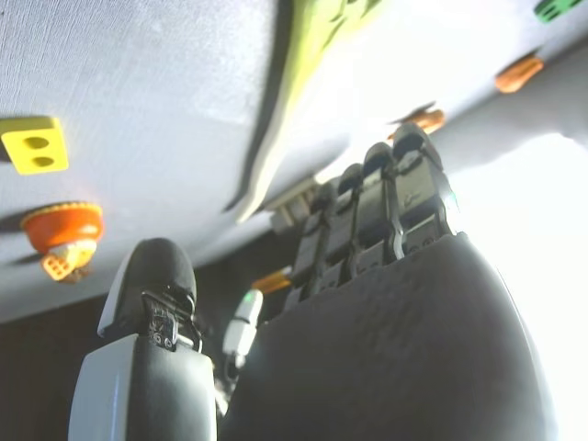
1. The spot at (135, 158) — depth?
22.0 centimetres
2. I'm trying to figure out if the spot at (463, 197) or the spot at (250, 29) is closer to the camera. Which?
the spot at (250, 29)
3. In this picture, how far from the camera is the spot at (434, 122)?
39.0 centimetres
4. What distance is the spot at (266, 195) from the camera at?
45.4 centimetres
5. How much distance separates the camera from the spot at (188, 69)?
16.2 centimetres
6. How far apart are the spot at (463, 197) and the spot at (250, 29) in real space, point to point?
50.1 centimetres
